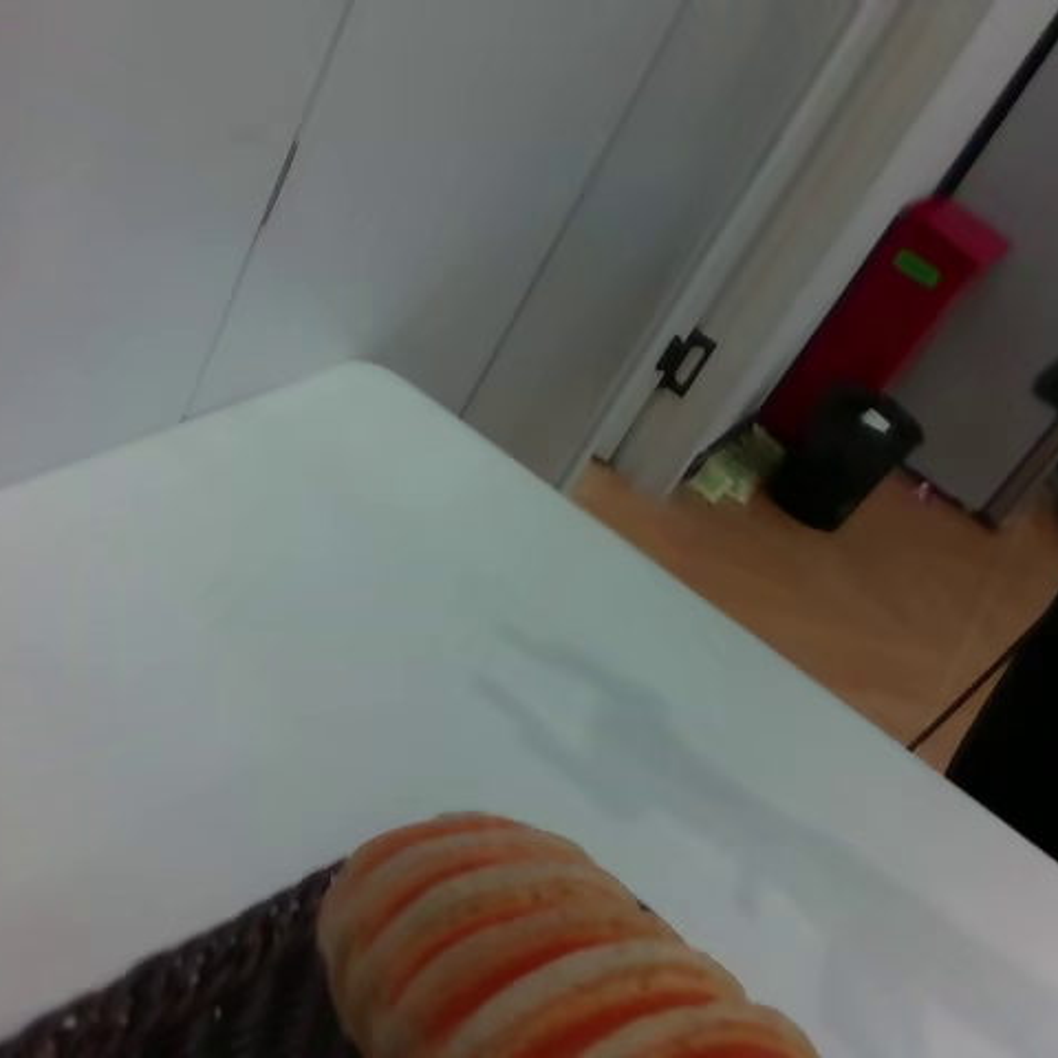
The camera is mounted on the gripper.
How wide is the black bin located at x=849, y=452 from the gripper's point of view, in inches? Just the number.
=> 6.9
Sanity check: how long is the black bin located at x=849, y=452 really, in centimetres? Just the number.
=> 28.8
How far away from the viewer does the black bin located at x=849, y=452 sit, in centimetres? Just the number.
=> 255.0
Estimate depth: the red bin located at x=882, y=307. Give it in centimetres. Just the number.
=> 262.1
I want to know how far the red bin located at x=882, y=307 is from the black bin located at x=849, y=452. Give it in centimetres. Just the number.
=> 30.7
